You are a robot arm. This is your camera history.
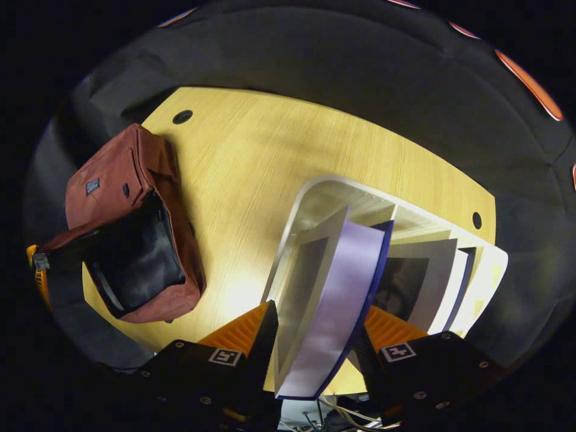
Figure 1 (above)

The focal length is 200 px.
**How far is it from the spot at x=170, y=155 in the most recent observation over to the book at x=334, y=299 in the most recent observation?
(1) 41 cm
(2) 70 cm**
(1)

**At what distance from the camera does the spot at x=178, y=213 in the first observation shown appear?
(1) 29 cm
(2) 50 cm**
(1)

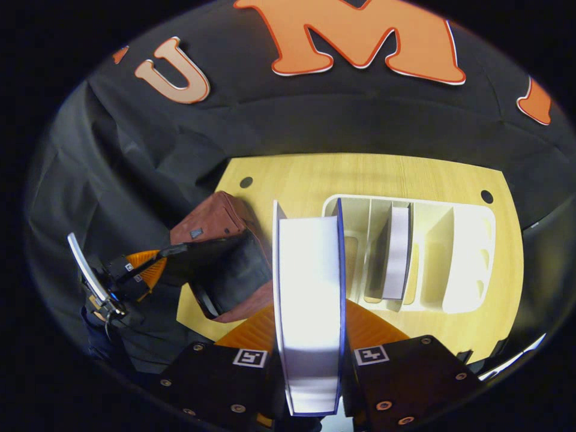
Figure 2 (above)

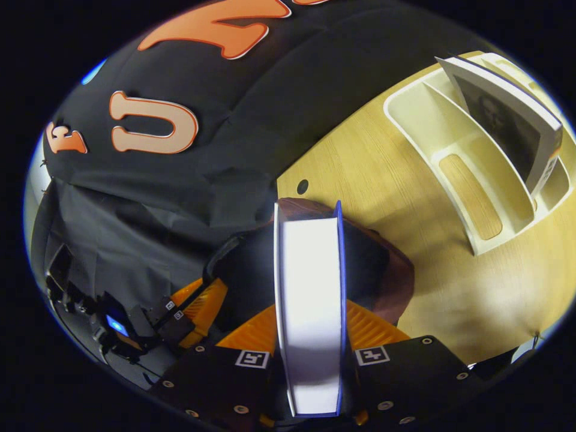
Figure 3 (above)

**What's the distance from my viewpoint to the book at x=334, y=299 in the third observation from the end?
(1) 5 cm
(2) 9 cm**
(2)

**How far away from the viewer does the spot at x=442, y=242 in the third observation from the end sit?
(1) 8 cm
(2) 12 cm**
(2)

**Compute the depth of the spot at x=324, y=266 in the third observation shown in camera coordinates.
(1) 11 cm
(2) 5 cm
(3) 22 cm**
(1)

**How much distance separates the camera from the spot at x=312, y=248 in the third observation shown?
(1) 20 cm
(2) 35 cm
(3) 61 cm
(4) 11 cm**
(4)

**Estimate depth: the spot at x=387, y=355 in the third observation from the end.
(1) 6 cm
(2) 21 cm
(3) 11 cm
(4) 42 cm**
(1)

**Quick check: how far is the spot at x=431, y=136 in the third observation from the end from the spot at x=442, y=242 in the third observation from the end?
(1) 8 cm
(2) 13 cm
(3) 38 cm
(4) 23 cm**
(3)

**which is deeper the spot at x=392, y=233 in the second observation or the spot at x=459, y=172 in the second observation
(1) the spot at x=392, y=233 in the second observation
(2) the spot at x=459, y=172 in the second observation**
(2)

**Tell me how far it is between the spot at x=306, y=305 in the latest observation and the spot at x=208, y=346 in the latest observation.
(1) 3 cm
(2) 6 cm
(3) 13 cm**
(2)

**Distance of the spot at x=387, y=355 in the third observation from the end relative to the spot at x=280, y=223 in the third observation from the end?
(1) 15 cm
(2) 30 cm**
(2)

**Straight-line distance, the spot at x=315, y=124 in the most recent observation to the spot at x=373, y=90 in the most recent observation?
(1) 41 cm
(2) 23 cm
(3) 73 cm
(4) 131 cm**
(2)

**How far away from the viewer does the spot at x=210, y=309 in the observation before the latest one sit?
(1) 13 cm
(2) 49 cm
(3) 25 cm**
(2)

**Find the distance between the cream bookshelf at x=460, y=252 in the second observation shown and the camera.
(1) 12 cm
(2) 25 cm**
(2)

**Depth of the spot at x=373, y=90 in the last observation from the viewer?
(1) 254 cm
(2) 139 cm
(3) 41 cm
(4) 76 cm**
(3)

